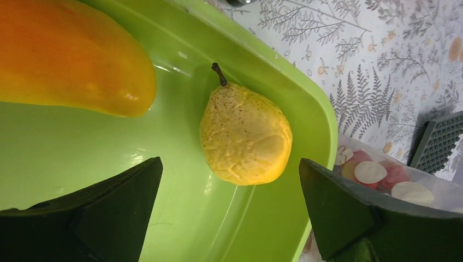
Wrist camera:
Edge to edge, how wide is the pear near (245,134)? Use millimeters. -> 67 mm.
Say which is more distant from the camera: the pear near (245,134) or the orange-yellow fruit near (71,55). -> The pear.
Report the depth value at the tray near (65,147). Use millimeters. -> 164 mm.
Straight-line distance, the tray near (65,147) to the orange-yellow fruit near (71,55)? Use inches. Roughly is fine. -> 3 in.
